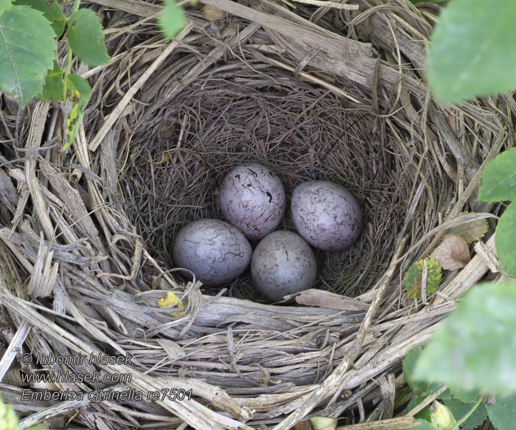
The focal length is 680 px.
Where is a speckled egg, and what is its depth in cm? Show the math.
Pixel: (211, 251)
Endpoints: (173, 244), (250, 258)
Size in the image = sqrt((250 - 173)**2 + (258 - 244)**2) = 78 px
True size ~ 2.1 cm
Depth = focal length * true size / size in the image = 680 * 2.1 / 78 = 18.3 cm
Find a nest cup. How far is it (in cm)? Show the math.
Pixel: (274, 143)
Endpoints: (135, 138), (407, 191)
Size in the image = sqrt((407 - 135)**2 + (191 - 138)**2) = 277 px
True size ~ 7.8 cm
Depth = focal length * true size / size in the image = 680 * 7.8 / 277 = 19.1 cm
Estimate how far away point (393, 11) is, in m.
0.165
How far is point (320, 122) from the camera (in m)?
0.193
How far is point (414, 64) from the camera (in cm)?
16.4
